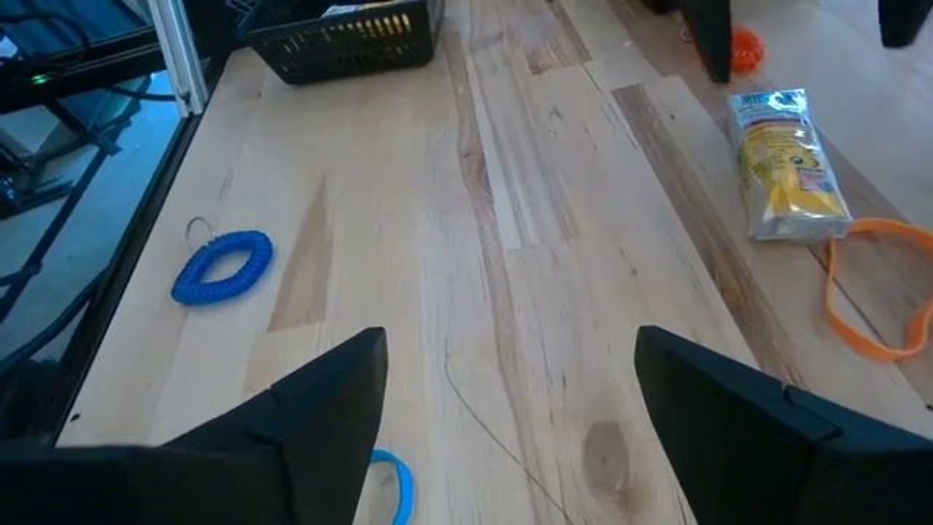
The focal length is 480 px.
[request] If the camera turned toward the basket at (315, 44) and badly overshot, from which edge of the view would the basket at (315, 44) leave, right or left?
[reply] Right
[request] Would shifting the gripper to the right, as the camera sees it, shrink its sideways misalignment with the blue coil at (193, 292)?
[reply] No
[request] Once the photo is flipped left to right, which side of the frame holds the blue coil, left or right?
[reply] Right
